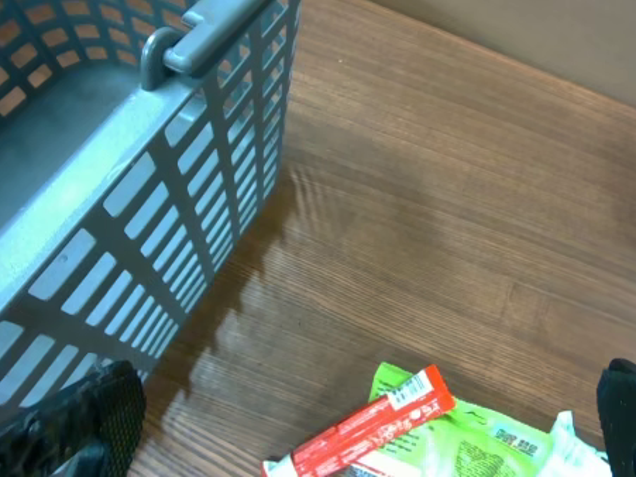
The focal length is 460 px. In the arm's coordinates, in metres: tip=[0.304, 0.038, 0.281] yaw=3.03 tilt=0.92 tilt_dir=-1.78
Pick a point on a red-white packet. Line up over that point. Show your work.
Red-white packet: at (418, 401)
Going straight down, the gripper lands at: (323, 432)
Offset right in the image ~ 0.067 m
Offset up in the image ~ 0.021 m
Image right, in the arm's axes = (cos(yaw), sin(yaw)) = (cos(3.03), sin(3.03)) = (-0.994, 0.111)
Image up, in the arm's axes = (-sin(yaw), cos(yaw)) = (-0.111, -0.994)
Move = offset right * image right + offset up * image up = 0.067 * (-0.994, 0.111) + 0.021 * (-0.111, -0.994) = (-0.069, -0.013) m
New position = tip + move = (0.304, 0.038) + (-0.069, -0.013) = (0.235, 0.025) m
Distance to move = sqrt((-0.069)**2 + (-0.013)**2) = 0.070 m
Lined up before moving (within 0.02 m)? 0.070 >= 0.02, so no
